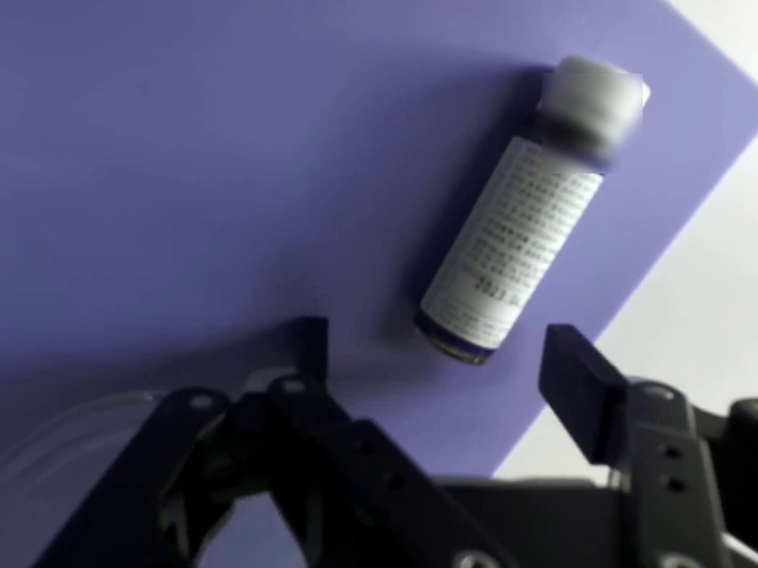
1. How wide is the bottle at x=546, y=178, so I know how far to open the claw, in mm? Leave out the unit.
24
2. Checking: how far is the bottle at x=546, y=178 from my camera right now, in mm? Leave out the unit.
144
